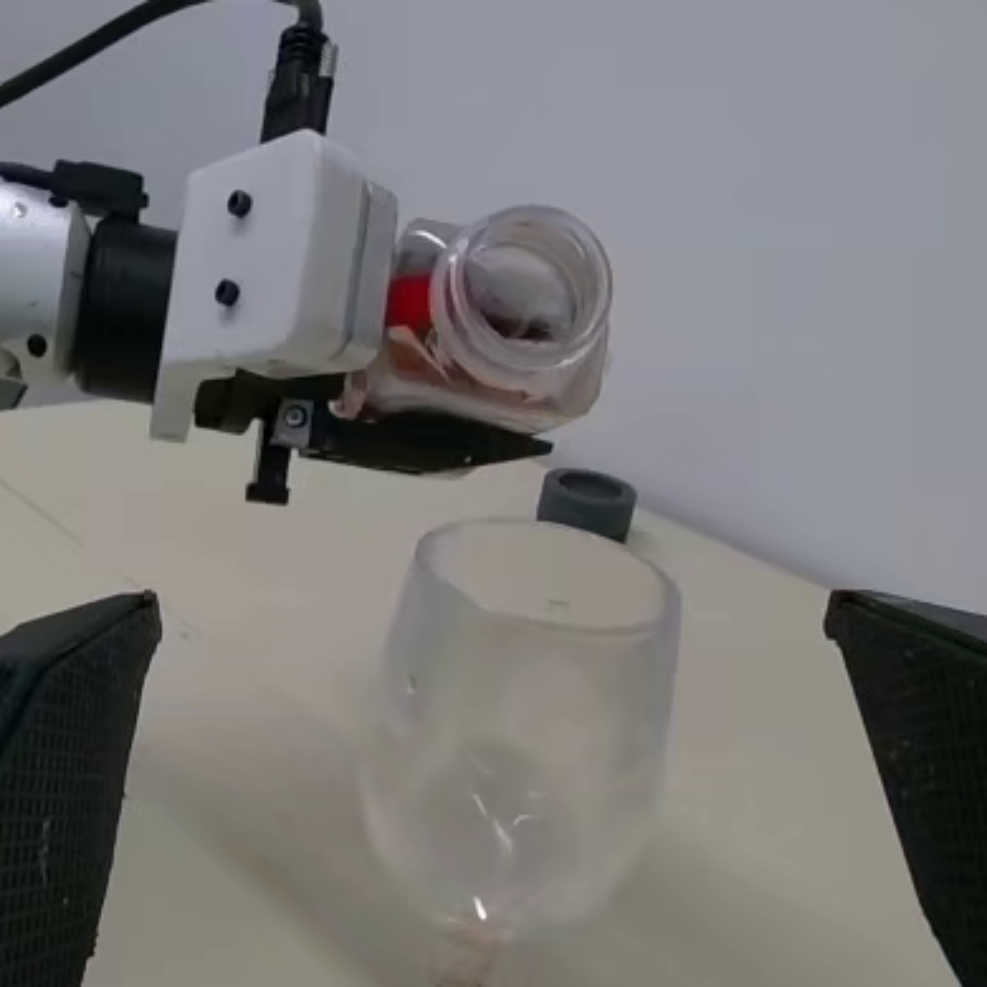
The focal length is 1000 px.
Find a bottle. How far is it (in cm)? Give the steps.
Location: (499, 302)
Edge pixels: (470, 416), (487, 217)
Apparent size = √((487 - 470)² + (416 - 217)²) = 200 px
True size ≈ 4.5 cm
Distance from the camera = focal length · true size / apparent size = 1000 · 4.5 / 200 = 22.5 cm
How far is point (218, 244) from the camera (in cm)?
20.6
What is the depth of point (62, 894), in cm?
7.5
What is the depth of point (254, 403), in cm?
25.1
